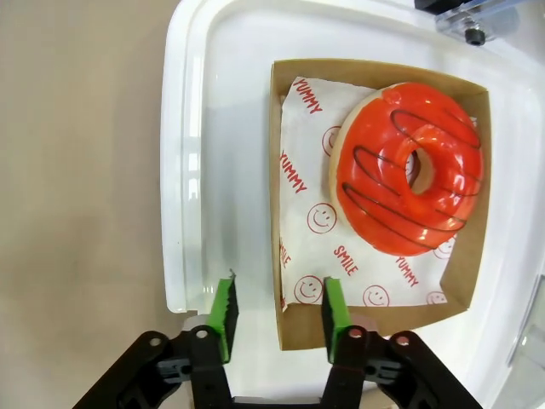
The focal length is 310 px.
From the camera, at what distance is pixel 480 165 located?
143mm

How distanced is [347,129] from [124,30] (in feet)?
0.443

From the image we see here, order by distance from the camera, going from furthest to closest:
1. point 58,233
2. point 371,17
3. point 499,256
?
point 499,256 > point 58,233 > point 371,17

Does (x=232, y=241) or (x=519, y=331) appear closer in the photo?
(x=232, y=241)

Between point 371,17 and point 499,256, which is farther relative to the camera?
point 499,256

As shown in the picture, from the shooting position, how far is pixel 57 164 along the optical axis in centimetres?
14.8

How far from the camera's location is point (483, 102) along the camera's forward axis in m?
0.143

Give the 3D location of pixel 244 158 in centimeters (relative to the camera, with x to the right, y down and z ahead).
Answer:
(-1.4, -2.6, 15.5)

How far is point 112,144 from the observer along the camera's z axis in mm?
152

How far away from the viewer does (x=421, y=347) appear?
0.093m

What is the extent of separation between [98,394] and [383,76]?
0.180 m

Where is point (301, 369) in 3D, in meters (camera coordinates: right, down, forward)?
(0.019, 0.108, 0.191)

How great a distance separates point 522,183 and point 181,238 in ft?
0.826

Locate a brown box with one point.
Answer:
(285, 256)

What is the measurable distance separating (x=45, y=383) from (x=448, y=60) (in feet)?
1.260

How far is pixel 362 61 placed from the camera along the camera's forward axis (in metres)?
0.127

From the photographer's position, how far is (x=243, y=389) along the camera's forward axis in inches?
7.34

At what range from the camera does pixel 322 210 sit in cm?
16.8
